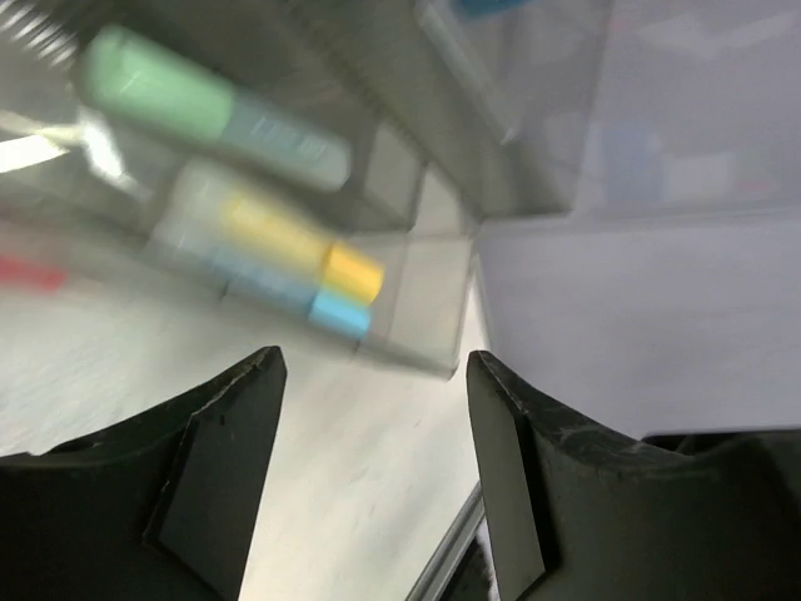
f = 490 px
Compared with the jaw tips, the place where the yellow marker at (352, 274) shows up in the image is higher.
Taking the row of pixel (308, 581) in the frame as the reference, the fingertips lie above it.
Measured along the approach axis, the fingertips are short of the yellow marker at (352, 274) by 3.3 inches.
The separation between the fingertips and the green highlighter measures 4.5 inches.
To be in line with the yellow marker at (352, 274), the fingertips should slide 0.6 inches to the left.
